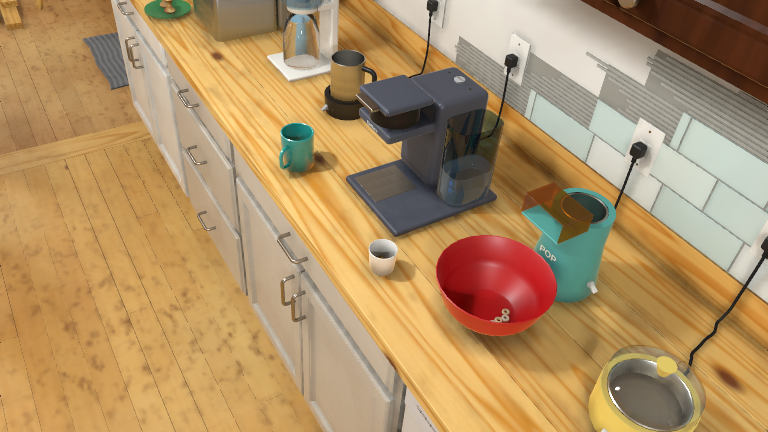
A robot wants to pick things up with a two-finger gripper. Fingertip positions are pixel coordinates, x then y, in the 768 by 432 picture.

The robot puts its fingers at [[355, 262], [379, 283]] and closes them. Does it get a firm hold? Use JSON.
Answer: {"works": false, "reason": "misses"}

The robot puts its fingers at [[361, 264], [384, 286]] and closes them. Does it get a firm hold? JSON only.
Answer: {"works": false, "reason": "slips"}

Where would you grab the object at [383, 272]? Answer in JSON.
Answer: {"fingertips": [[366, 269], [399, 268]]}

